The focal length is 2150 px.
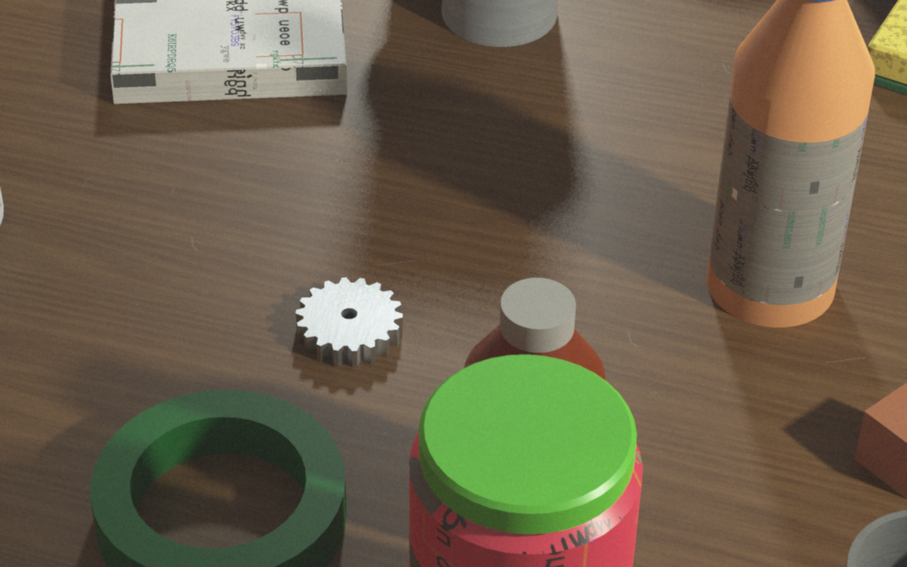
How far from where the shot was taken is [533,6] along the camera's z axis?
119.1 cm

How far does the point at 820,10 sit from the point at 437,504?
0.299m

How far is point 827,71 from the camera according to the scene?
94.5cm

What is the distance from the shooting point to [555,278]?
1.064 meters

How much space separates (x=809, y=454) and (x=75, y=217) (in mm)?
388

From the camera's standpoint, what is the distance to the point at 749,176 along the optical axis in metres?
0.988

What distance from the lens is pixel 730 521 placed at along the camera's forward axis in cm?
94.9

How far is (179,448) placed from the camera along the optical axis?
96.3 cm

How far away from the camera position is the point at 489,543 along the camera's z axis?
77.5cm

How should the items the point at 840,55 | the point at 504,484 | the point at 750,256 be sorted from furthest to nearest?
the point at 750,256 > the point at 840,55 > the point at 504,484

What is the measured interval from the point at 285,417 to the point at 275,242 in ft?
0.481

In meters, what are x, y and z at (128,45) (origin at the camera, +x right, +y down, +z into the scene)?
(-0.176, -0.129, 1.164)

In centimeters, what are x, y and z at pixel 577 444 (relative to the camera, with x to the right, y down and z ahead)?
(4.5, 5.9, 78.6)

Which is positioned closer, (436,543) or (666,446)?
(436,543)

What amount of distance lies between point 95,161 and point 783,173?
0.369m

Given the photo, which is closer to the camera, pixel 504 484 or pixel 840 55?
pixel 504 484

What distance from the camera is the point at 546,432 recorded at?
0.790 meters
